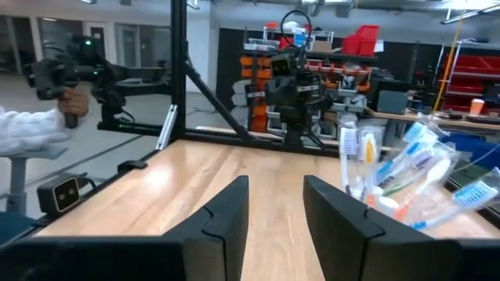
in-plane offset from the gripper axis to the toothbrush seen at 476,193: right 25.2 cm, down 10.4 cm
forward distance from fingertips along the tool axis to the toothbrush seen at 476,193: 15.5 cm
